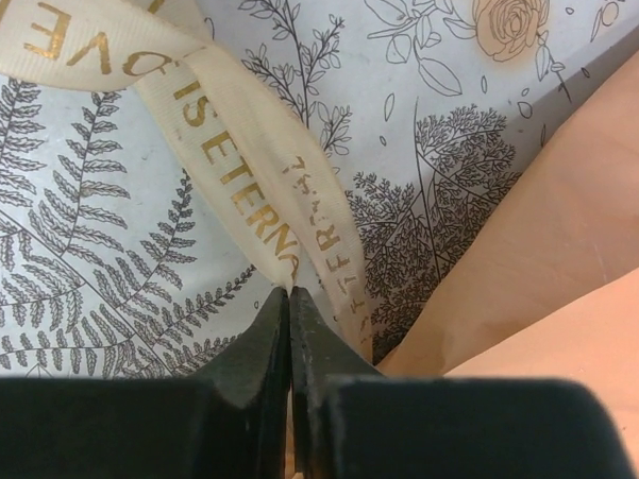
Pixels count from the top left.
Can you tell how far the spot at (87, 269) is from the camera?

13.9 cm.

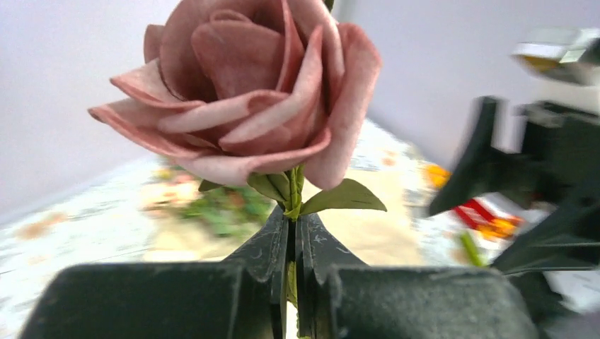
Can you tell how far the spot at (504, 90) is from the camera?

69.3 cm.

